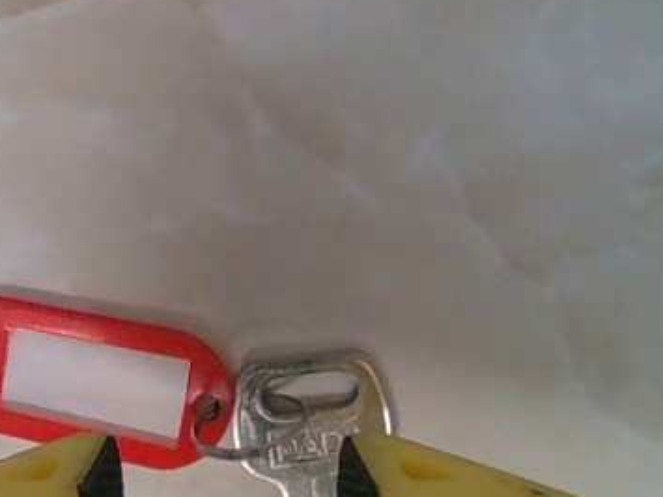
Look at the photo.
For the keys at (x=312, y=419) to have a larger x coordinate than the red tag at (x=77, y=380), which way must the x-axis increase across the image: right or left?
Right
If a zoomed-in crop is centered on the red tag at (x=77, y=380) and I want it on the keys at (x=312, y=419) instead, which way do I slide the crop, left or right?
Right
